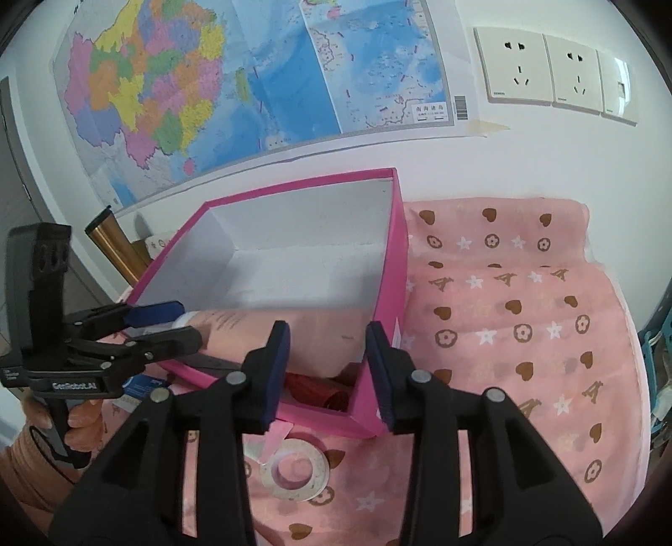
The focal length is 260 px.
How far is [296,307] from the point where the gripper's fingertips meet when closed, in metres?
0.179

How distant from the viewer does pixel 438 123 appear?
0.776ft

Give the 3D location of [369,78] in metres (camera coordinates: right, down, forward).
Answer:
(0.047, -0.200, 0.225)

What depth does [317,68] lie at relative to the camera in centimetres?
23.0

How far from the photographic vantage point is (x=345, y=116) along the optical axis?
0.266 metres

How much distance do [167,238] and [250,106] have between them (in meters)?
0.369

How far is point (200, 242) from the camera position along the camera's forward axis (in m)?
0.363

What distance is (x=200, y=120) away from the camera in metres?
0.314

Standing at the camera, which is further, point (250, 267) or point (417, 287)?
point (250, 267)

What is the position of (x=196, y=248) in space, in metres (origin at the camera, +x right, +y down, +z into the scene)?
(-0.195, -0.024, 0.357)

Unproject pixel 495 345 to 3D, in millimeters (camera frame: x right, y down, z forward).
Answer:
(155, 75, 190)

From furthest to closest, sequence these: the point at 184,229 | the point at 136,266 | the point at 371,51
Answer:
1. the point at 136,266
2. the point at 184,229
3. the point at 371,51

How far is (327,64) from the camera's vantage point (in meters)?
0.224

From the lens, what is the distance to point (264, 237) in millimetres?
392

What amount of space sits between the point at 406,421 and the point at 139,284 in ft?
1.081

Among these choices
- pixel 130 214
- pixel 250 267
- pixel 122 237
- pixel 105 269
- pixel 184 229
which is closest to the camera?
pixel 184 229

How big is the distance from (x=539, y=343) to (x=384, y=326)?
0.550ft

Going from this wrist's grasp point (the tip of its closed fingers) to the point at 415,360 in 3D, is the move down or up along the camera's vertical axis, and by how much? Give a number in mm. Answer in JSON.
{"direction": "down", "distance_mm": 51}

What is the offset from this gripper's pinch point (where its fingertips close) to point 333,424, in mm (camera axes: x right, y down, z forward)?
(3, 59, 4)

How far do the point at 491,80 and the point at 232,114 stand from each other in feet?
1.066

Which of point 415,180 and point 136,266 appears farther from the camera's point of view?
point 136,266

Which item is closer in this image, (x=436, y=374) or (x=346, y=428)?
(x=346, y=428)

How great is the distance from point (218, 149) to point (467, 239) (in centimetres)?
37.4

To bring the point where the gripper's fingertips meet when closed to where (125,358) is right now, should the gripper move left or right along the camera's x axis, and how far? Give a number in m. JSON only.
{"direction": "left", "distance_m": 0.114}

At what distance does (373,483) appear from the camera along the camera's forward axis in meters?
0.142

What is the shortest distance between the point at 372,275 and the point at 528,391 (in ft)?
0.701

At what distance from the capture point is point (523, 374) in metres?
0.159
